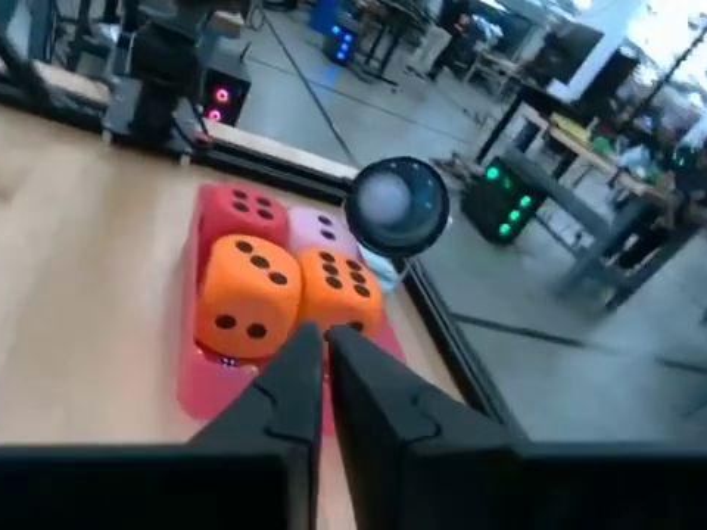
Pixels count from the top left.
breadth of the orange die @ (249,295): 76 millimeters
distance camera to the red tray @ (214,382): 348 millimeters
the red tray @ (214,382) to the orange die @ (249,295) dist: 69 millimeters
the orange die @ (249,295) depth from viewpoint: 366 millimeters
